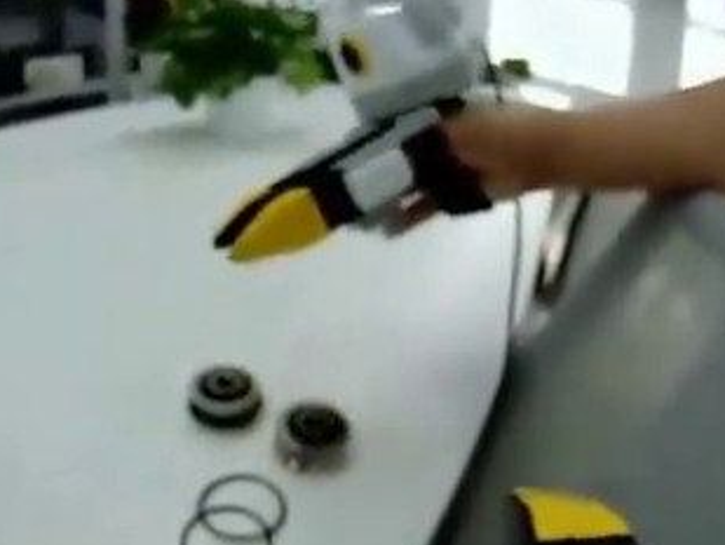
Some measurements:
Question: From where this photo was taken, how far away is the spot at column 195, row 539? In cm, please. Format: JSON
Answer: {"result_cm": 20.4}

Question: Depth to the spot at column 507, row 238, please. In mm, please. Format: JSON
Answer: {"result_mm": 621}

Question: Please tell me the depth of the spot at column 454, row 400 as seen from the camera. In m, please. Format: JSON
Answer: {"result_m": 0.331}

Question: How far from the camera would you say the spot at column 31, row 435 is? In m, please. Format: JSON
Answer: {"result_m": 0.230}

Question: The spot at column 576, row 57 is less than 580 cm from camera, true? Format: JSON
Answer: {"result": true}

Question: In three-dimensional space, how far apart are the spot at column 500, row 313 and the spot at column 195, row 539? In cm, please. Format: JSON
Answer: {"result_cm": 33.1}

